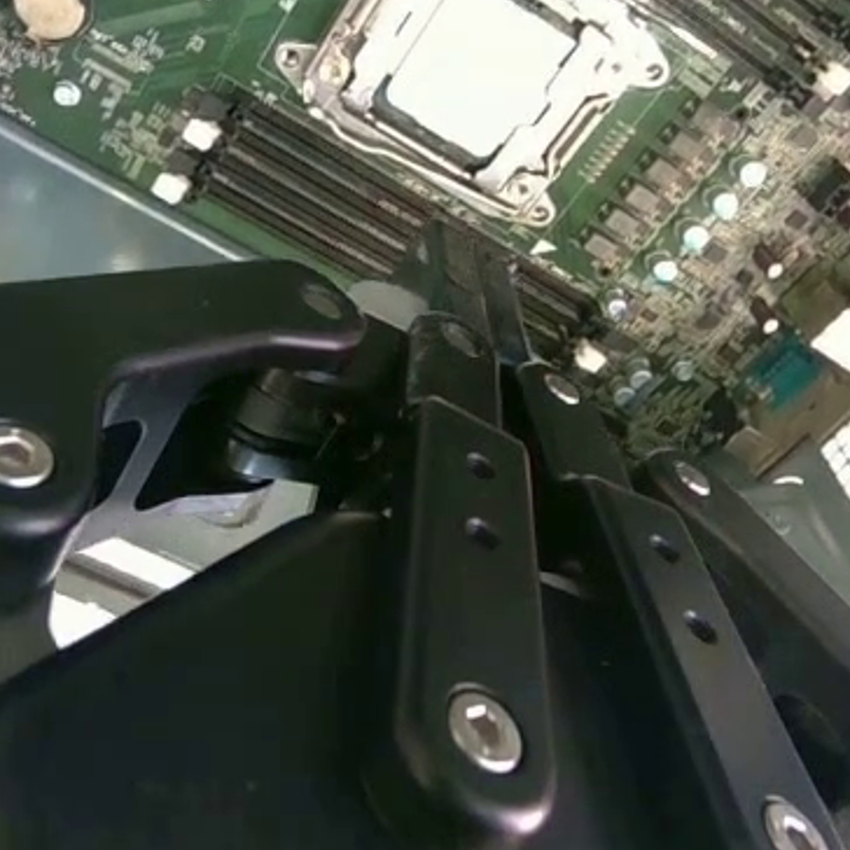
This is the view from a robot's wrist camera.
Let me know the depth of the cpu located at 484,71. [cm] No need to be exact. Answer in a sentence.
The cpu located at 484,71 lies at roughly 27 cm from the camera.
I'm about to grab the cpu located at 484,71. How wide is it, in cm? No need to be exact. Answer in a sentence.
The physical width of the cpu located at 484,71 comes out to 4 cm.
